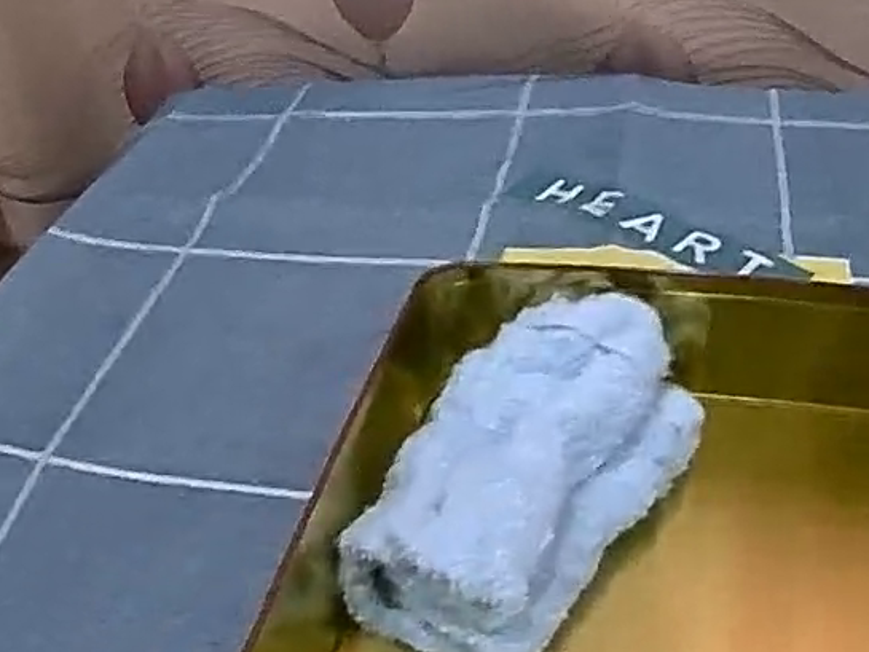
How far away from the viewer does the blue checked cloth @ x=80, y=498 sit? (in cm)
31.8 cm.
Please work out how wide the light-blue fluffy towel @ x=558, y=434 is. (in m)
0.059 m.
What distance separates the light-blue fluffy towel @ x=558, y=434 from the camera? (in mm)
249 mm.
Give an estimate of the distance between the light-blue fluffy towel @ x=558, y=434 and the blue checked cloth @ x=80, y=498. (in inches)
6.3 in.
